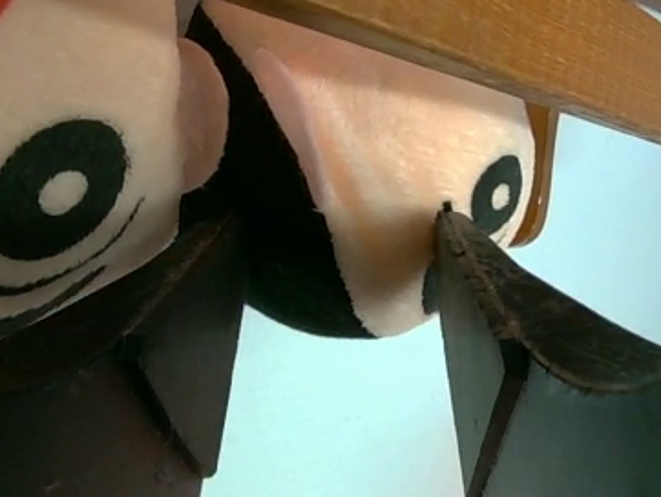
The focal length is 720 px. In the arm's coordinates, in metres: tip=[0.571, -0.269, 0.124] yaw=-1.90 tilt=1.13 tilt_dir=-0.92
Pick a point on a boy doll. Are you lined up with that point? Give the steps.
Boy doll: at (364, 145)
Going straight down, the gripper lands at: (340, 223)
Offset right in the image ≈ -0.011 m (measured parallel to the ground, though from here the point appears right of the landing spot)
Offset up in the image ≈ 0.017 m
Image right, in the arm's axes = (cos(yaw), sin(yaw)) = (cos(-1.90), sin(-1.90)) = (-0.323, -0.946)
Image up, in the arm's axes = (-sin(yaw), cos(yaw)) = (0.946, -0.323)
Move = offset right · image right + offset up · image up = -0.011 · (-0.323, -0.946) + 0.017 · (0.946, -0.323) = (0.020, 0.005) m
Target = tip + move = (0.571, -0.269) + (0.020, 0.005) = (0.591, -0.264) m
Distance to move = √(0.020² + 0.005²) = 0.021 m
Lined up (within 0.02 m)? 0.021 ≥ 0.02, so no
